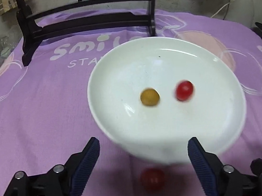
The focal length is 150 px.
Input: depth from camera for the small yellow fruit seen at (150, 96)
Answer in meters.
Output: 0.208 meters
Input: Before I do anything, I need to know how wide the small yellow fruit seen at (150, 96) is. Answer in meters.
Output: 0.028 meters
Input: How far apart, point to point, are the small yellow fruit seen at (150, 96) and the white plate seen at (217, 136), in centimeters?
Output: 11.3 centimeters
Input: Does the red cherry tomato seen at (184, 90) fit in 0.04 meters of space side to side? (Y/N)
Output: Y
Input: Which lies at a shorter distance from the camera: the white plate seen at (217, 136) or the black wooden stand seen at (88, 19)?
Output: The white plate
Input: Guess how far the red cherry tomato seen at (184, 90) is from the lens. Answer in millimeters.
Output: 210 millimeters
